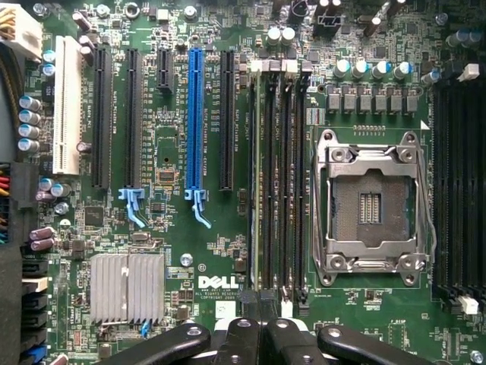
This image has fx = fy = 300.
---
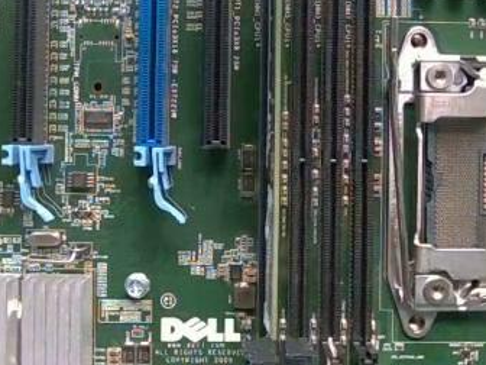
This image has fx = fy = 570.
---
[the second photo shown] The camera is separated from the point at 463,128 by 19 centimeters.
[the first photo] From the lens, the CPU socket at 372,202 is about 20 centimeters away.
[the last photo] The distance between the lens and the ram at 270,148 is 18 centimeters.
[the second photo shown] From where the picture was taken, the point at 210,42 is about 18 centimeters away.
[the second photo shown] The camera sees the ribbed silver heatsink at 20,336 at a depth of 19 centimeters.
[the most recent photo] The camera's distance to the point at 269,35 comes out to 18 centimeters.
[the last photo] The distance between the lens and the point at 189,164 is 19 centimeters.
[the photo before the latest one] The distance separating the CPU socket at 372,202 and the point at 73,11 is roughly 24 centimeters.
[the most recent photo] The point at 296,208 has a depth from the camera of 19 centimeters.
